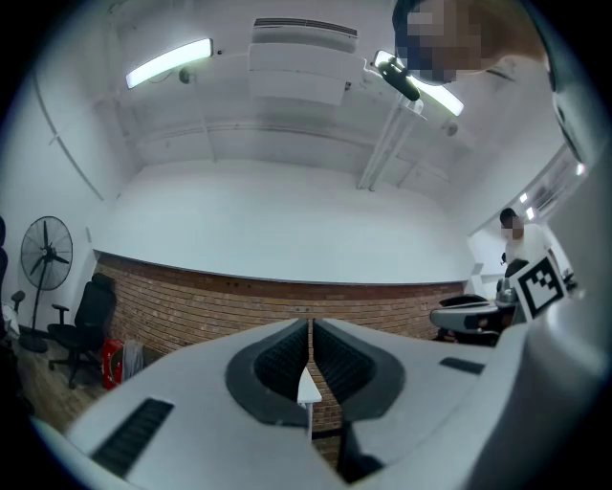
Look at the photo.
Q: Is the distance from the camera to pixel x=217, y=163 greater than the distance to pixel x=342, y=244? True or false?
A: True.
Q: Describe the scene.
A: A wide fisheye view looks past a pale gripper with dark-lined jaws into a room with a white upper wall and brick below. A black standing fan and an office chair are on the left, and a person in a light top is on the right near a black-and-white square tag. Another person, with a blurred face, is at the top right under the ceiling lights.
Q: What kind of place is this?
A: It is an indoor room, like an office or workshop, with white walls and a brick lower section.
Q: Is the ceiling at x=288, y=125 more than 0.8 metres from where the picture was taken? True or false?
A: True.
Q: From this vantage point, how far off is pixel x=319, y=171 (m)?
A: About 1.91 metres.
